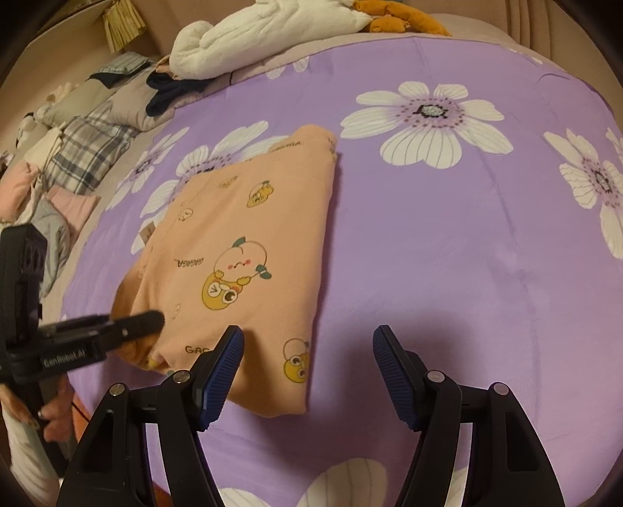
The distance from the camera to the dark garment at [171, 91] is four hundred ninety-two millimetres.
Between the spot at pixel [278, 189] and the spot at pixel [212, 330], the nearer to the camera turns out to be the spot at pixel [212, 330].
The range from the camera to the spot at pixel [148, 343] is one hundred fifty millimetres.
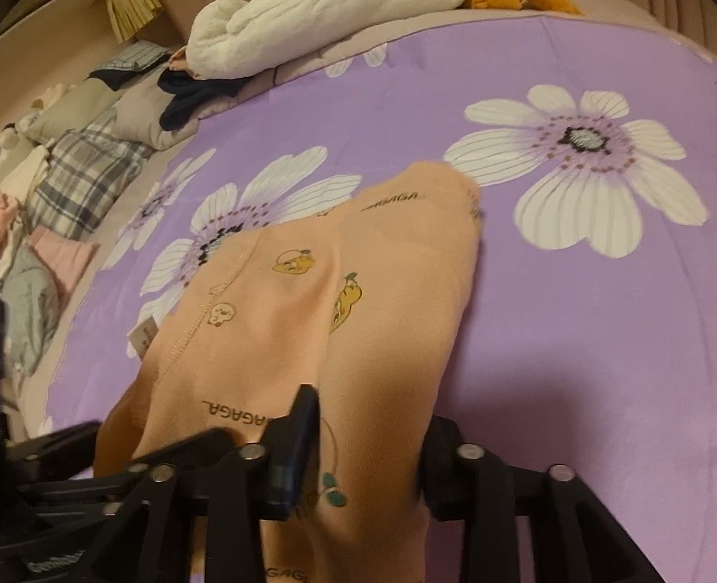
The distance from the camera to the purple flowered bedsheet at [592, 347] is one hundred thirteen millimetres.
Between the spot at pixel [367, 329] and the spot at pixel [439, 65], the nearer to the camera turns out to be the spot at pixel [367, 329].
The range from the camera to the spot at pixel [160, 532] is forty-two millimetres.
